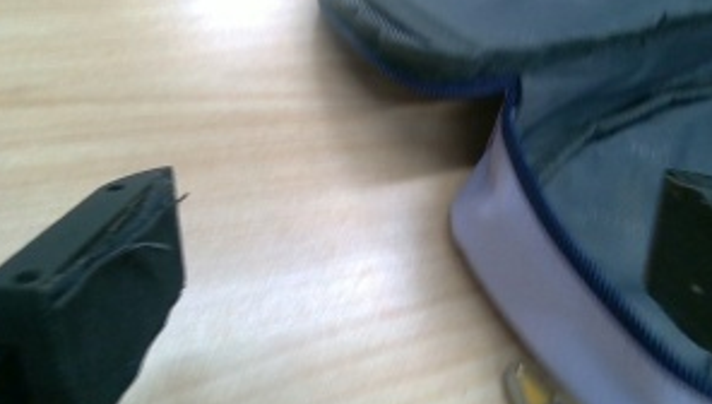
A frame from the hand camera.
The camera is separated from point (313, 162) by 0.182 m.
A string stretched from point (542, 198) to the case at (624, 135) would measure 0.103 m.
The estimated depth of point (631, 135) from the camera is 0.222 m.
distance from point (631, 135) to point (39, 268) is roughly 0.226 m
From the look of it, the case at (624, 135) is 0.220 m from the camera.
